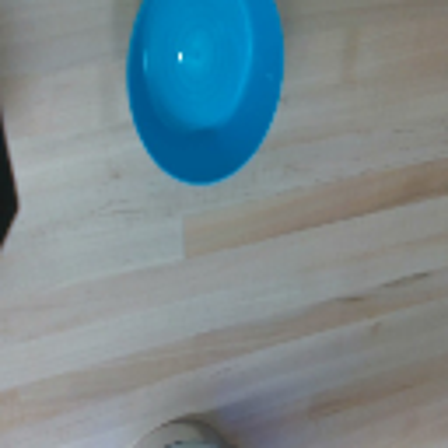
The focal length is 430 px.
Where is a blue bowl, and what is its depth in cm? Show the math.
Pixel: (204, 85)
Endpoints: (127, 92), (278, 92)
Apparent size = 278 − 127 = 151 px
Physical size ≈ 11.0 cm
Depth = focal length × physical size / apparent size = 430 × 11.0 / 151 = 31.3 cm
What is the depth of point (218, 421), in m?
0.467
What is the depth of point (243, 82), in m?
0.339
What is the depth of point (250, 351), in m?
0.440
